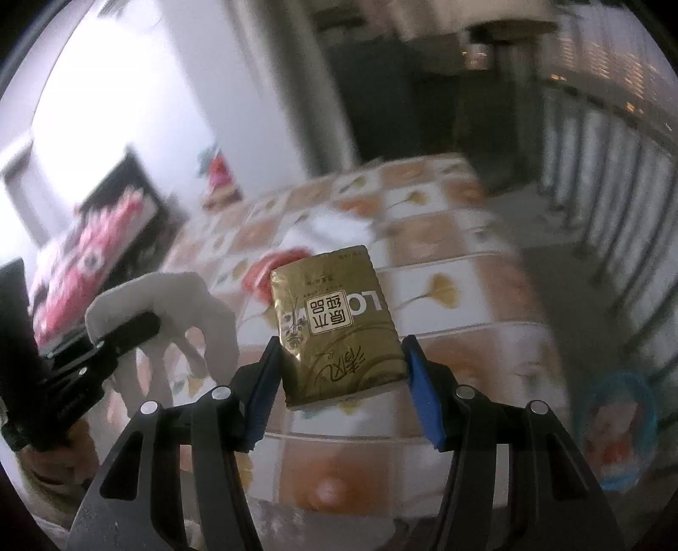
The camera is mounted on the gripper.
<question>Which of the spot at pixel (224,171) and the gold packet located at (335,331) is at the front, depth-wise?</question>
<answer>The gold packet located at (335,331).</answer>
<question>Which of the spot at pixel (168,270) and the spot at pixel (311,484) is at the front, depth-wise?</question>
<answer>The spot at pixel (311,484).</answer>
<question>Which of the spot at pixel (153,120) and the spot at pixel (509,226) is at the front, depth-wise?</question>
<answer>The spot at pixel (509,226).</answer>
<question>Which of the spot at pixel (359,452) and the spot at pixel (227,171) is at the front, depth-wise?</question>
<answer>The spot at pixel (359,452).</answer>
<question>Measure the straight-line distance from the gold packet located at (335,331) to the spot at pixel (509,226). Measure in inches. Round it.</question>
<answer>42 in.</answer>
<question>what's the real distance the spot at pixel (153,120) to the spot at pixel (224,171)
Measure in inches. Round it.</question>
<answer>40 in.</answer>
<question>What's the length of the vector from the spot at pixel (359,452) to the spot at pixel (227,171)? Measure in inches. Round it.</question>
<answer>54 in.</answer>
